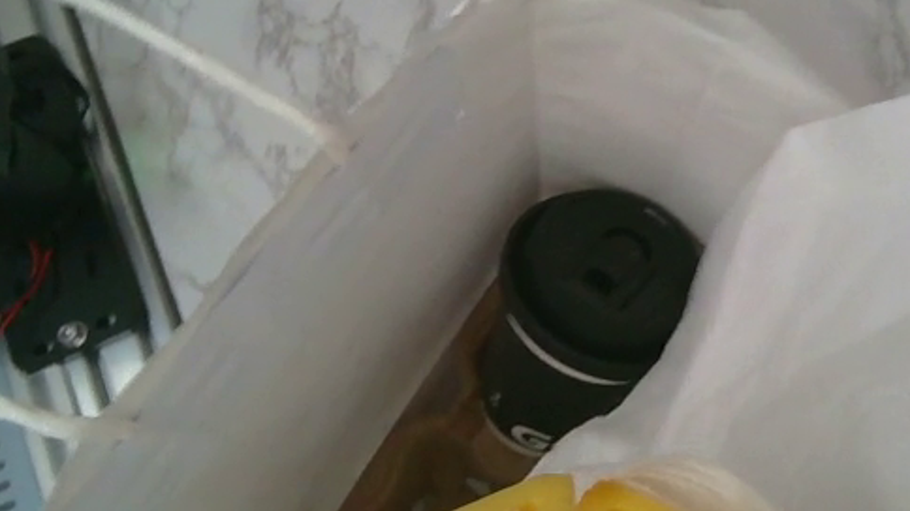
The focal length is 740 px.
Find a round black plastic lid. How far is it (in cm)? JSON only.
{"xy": [598, 263], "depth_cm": 28.4}
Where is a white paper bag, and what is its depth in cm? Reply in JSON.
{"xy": [564, 83], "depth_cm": 24.6}
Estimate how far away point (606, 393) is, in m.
0.288
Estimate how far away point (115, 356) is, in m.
0.410
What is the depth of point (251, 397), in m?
0.204
